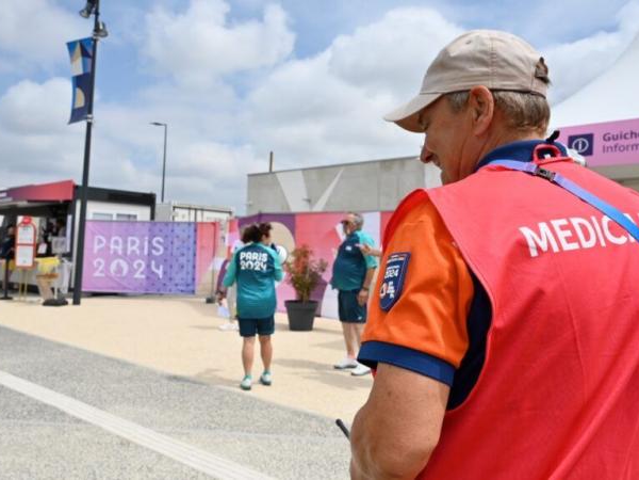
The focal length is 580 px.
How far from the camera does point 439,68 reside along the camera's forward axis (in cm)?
115

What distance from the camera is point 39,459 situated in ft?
12.1

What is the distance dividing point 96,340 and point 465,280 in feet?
28.2

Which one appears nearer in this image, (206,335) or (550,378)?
(550,378)

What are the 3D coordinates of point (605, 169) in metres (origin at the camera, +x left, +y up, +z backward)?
(-4.03, 1.00, -8.27)

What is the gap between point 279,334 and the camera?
33.4 feet

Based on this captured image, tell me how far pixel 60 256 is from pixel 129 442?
1309 cm

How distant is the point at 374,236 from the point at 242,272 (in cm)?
535

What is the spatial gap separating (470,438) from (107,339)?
8.59 meters

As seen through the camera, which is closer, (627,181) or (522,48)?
(522,48)

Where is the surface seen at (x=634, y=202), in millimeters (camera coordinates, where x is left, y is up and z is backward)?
(-615, 74, -1149)

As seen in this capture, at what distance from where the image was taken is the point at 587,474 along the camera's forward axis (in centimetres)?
97

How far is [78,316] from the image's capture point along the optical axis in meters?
11.6

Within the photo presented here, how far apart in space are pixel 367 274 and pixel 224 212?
2308 cm

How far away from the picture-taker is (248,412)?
16.4 feet

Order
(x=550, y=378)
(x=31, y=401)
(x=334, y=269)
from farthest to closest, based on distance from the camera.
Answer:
(x=334, y=269) → (x=31, y=401) → (x=550, y=378)

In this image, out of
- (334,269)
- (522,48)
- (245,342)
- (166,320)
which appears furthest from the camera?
(166,320)

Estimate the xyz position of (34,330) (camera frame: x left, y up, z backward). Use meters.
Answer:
(4.74, -1.50, -9.56)

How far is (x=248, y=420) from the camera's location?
474 centimetres

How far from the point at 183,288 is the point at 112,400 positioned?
1129 cm

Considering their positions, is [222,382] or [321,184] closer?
[222,382]

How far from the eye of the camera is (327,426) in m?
4.65

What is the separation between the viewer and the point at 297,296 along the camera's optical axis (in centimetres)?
1142
